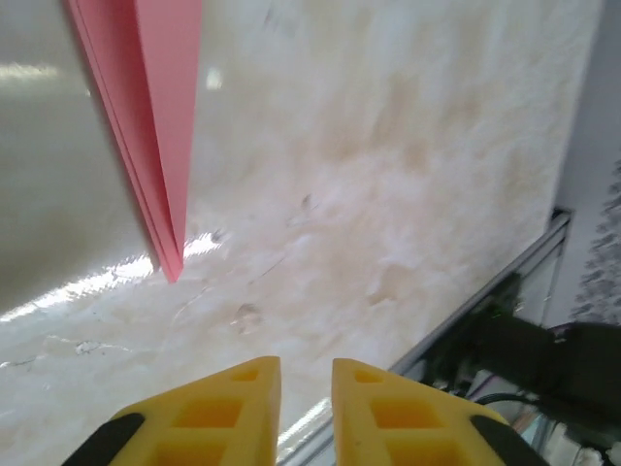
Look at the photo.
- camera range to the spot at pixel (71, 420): 12 cm.
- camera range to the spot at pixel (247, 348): 17 cm.
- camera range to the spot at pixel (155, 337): 14 cm.
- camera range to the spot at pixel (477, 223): 32 cm.
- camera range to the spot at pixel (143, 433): 6 cm.
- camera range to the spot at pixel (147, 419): 6 cm.
